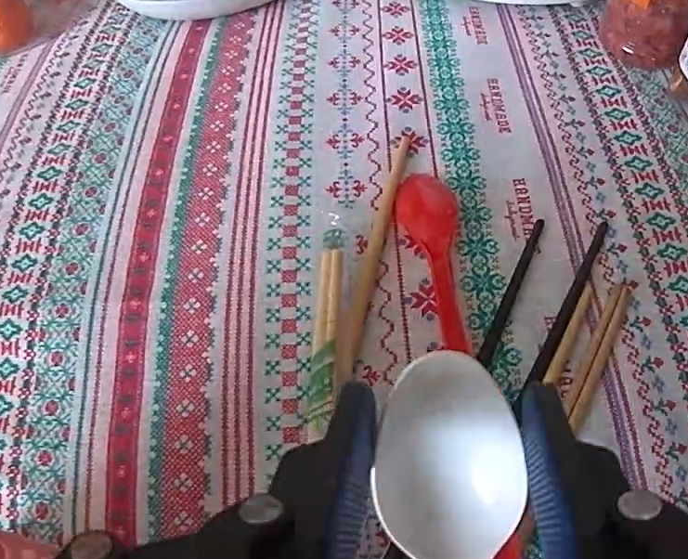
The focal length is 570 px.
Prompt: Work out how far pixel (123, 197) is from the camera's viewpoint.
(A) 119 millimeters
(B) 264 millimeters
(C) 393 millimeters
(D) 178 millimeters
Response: B

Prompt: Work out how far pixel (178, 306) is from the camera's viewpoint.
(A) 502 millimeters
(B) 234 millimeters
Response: B

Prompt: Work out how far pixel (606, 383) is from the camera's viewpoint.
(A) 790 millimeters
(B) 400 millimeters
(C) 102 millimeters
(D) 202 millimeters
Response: D

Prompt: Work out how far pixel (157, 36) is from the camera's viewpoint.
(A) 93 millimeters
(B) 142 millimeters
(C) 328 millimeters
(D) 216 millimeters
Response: C

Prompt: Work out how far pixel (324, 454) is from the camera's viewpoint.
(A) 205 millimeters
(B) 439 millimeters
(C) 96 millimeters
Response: C

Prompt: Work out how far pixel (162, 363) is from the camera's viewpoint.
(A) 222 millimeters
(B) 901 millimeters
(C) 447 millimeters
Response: A

